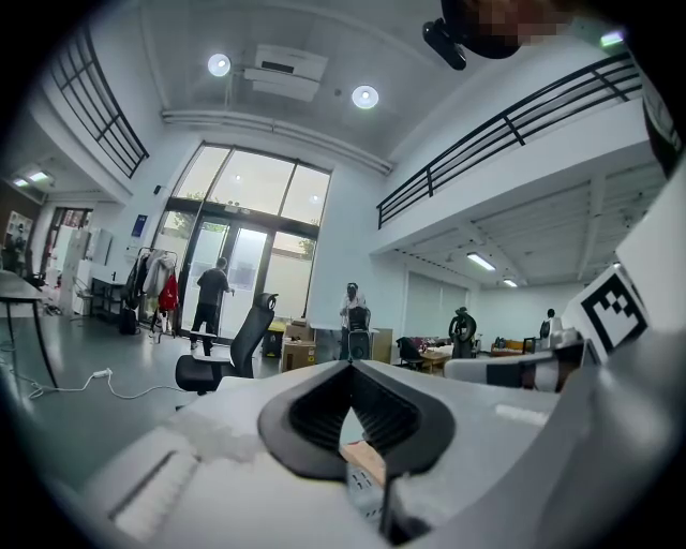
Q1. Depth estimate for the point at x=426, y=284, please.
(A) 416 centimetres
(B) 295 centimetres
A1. (A) 416 centimetres

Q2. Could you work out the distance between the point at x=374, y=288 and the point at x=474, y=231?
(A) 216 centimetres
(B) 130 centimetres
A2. (A) 216 centimetres

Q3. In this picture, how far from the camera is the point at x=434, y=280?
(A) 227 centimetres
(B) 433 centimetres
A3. (B) 433 centimetres

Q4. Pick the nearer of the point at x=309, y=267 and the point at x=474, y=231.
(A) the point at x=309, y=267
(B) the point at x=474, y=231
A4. (B) the point at x=474, y=231

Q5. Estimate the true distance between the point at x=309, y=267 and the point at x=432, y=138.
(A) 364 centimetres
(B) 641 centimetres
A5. (A) 364 centimetres

